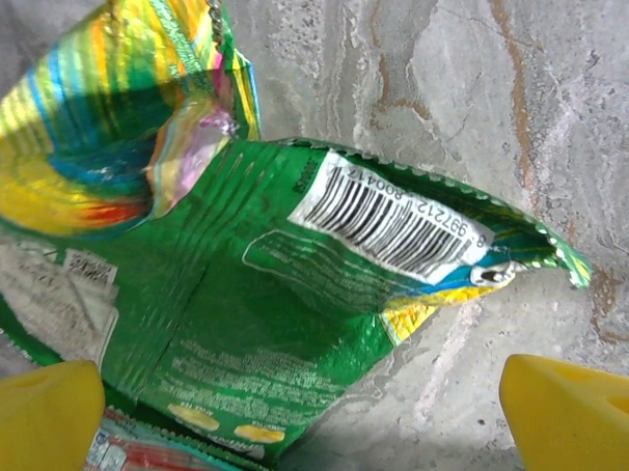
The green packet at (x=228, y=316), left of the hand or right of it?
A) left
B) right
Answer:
A
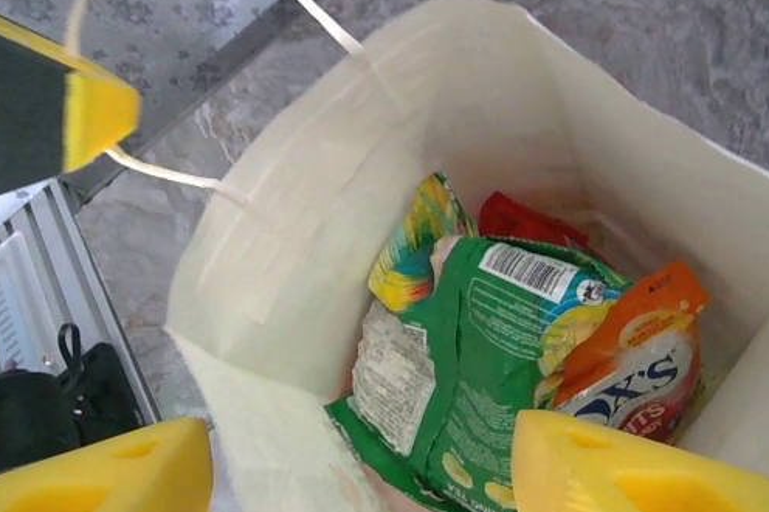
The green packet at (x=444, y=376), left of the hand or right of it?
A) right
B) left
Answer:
A
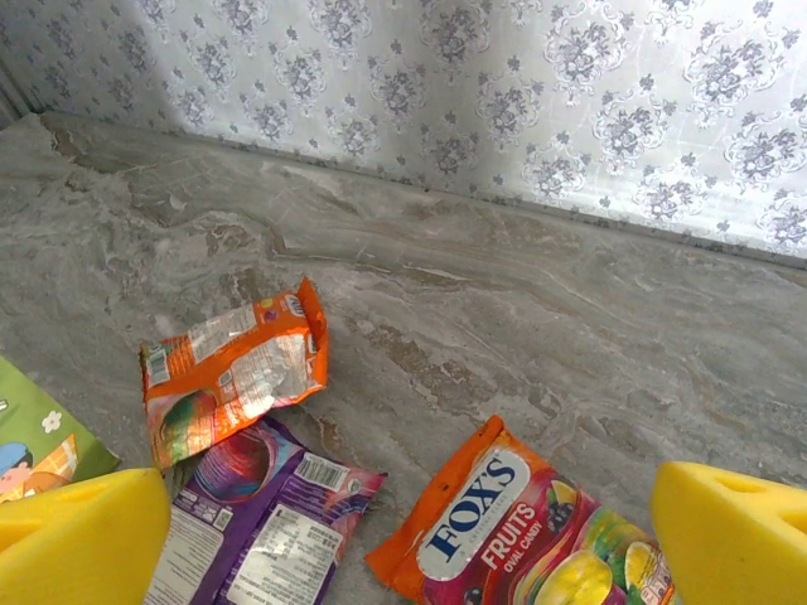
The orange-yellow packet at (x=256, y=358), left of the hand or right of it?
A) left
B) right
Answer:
A
